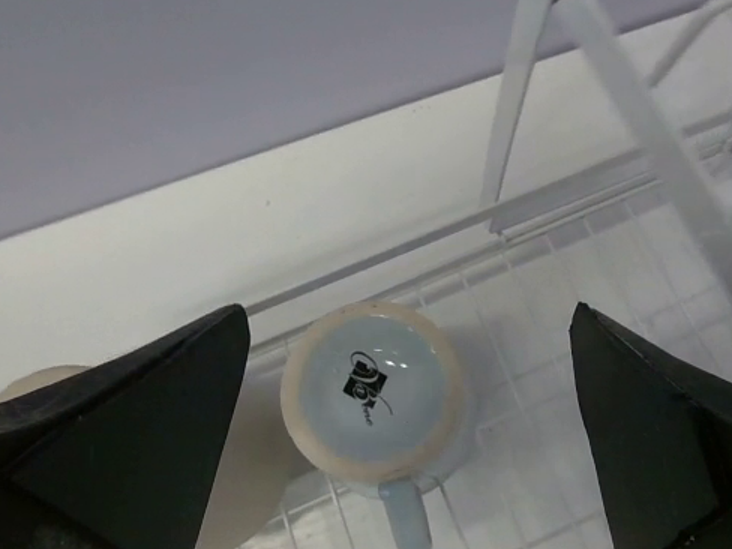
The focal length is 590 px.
[request] How far from the tips of my gripper is the light blue cup at <374, 398>? Roughly is fine.
[reply] 3 inches
[request] How far from the tips of my gripper is the white dish rack at <656, 141>? Roughly is fine.
[reply] 3 inches
